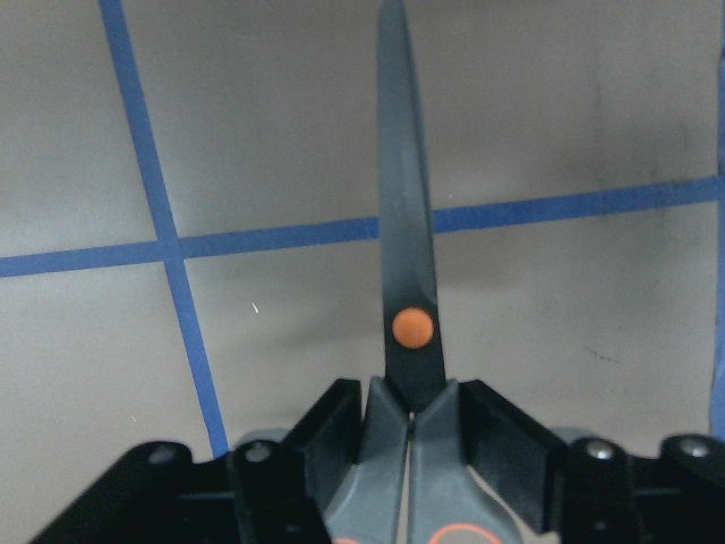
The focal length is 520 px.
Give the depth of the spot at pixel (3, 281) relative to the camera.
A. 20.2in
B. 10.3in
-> B
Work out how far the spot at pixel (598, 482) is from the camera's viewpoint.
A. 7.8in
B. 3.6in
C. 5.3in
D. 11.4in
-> B
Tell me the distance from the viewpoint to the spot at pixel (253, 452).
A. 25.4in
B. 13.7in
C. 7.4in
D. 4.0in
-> D
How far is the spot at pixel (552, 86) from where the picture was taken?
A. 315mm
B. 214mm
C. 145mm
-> B
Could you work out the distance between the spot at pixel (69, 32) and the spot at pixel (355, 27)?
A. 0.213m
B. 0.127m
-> B
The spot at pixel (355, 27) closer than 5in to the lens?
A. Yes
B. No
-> B
